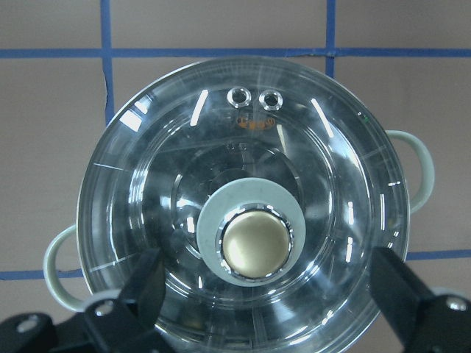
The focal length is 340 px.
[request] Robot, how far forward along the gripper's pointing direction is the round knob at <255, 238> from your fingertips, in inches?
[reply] About 1.1 in.
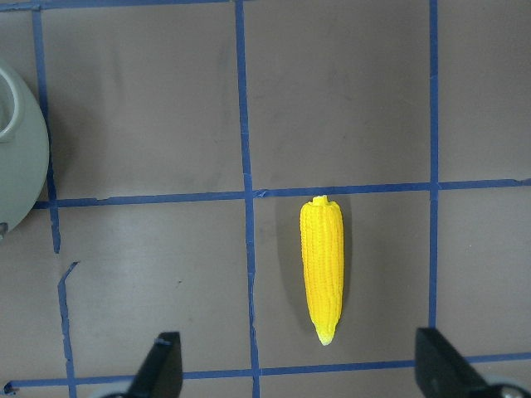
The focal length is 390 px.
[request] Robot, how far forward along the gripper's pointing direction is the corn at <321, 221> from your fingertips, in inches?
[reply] About 11.4 in.
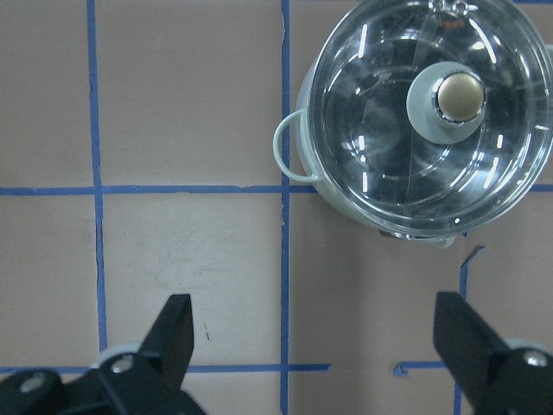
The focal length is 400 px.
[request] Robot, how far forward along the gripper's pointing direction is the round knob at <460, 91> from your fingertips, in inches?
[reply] About 7.4 in.
